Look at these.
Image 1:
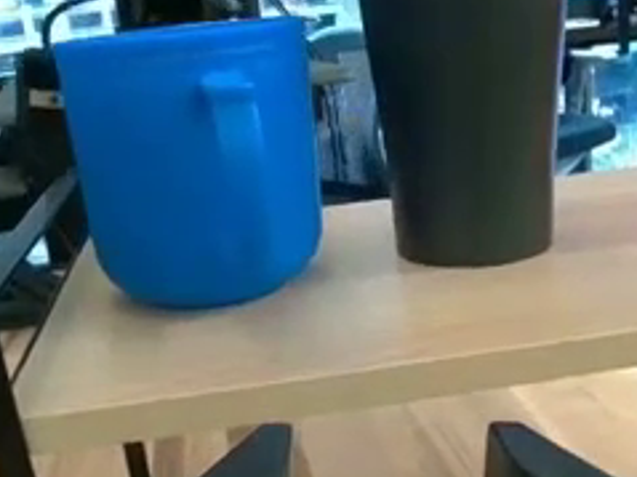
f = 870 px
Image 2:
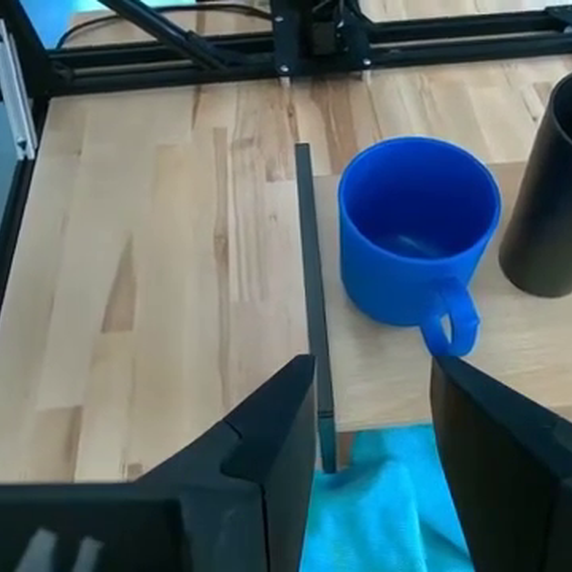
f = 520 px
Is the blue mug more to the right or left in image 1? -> left
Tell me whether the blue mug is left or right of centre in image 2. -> right
